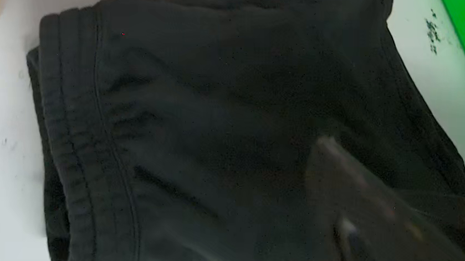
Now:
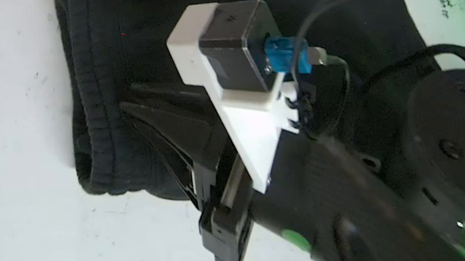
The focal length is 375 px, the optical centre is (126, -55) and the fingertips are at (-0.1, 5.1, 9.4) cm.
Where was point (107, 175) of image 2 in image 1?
[87, 256]
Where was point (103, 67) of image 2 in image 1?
[81, 136]
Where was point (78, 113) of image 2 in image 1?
[53, 186]
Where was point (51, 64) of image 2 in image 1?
[22, 128]
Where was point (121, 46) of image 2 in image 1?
[99, 110]
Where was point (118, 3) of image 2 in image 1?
[94, 62]
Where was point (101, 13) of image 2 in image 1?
[76, 76]
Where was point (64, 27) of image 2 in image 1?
[35, 88]
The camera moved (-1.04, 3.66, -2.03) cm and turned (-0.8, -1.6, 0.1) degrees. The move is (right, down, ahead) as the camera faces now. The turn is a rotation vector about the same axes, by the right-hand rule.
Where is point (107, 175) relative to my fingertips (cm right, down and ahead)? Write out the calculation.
In image 1: (87, 256)
Lens distortion: small
Without the rotation = (87, 256) rotated by (0.8, 1.6, -0.1) degrees = (98, 247)
Disparity in y = 247 - 175 = 72 px
Pixels from centre = 247 - (-55) = 302 px
Depth = (focal length × move down - pixels from centre × move ahead) / disparity = (375 × 3.66 - 302 × (-2.03)) / 72 = (1372.5 - (-613.06)) / 72 = 1985.56 / 72 = 27.6 cm
Right of the camera ≈ -1.4 cm
Down from the camera ≈ 15.9 cm
Offset = (right, down, depth) - fingertips = (-1.4, 15.9, 27.6) - (-0.1, 5.1, 9.4) = (-1.3, 10.8, 18.2) cm
Between the fingers? no
